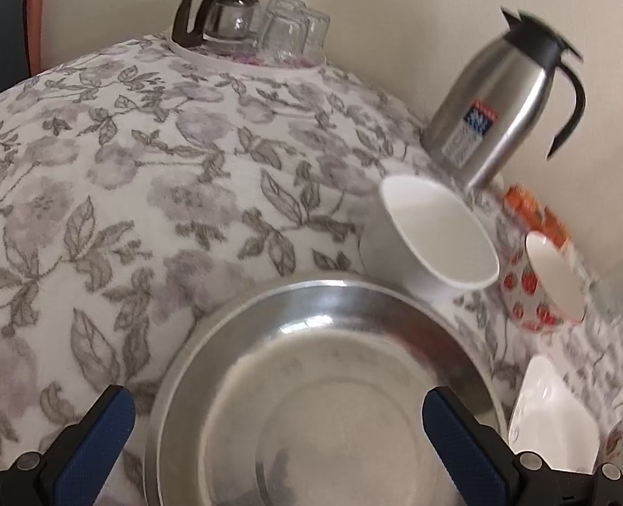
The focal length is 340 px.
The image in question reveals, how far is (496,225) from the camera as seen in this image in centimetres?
42.0

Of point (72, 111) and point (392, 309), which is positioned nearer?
point (392, 309)

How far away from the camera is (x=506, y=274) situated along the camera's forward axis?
1.073 ft

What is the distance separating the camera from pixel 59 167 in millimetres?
237

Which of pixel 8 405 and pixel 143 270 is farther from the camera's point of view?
pixel 143 270

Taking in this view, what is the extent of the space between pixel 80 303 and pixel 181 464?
122mm

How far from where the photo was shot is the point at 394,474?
7.31 inches

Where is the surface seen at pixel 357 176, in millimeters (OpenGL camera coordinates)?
(49, 81, -351)

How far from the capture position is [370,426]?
202 millimetres

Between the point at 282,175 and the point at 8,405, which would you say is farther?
the point at 282,175

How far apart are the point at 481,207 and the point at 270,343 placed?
14.39 inches

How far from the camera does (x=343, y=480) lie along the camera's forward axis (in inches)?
6.85

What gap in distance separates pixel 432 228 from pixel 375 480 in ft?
0.732

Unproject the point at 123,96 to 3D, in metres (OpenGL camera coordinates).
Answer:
(-0.213, 0.193, -0.328)

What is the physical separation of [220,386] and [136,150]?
0.227m

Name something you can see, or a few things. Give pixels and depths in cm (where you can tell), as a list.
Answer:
- white bowl (439, 237): 30.8 cm
- glass pot (223, 18)
- steel jug (500, 104): 36.6 cm
- square plate (550, 420): 25.3 cm
- strawberry bowl (539, 287): 27.5 cm

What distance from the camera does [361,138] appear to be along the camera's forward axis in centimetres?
41.9

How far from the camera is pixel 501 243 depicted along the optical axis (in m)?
0.396
